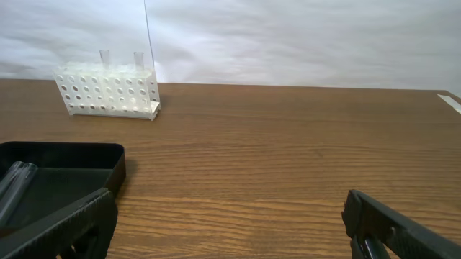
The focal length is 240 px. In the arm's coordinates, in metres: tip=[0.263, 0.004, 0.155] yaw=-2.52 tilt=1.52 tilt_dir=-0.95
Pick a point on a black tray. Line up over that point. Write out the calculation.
Black tray: at (81, 166)
Spot straight below the gripper: below the picture
Offset right in the picture ≈ -0.220 m
Offset up in the picture ≈ 0.194 m
Picture right, in the arm's axes = (cos(yaw), sin(yaw)) = (cos(-2.52), sin(-2.52)) = (-0.813, -0.582)
Picture up, in the arm's axes = (-sin(yaw), cos(yaw)) = (0.582, -0.813)
Move = offset right * picture right + offset up * picture up = -0.220 * (-0.813, -0.582) + 0.194 * (0.582, -0.813) = (0.292, -0.030) m
New position = tip + move = (0.263, 0.004) + (0.292, -0.030) = (0.555, -0.026) m
Length of the move = sqrt(0.292^2 + (-0.030)^2) = 0.294 m
Lined up to begin with (within 0.02 m)? 0.294 >= 0.02, so no
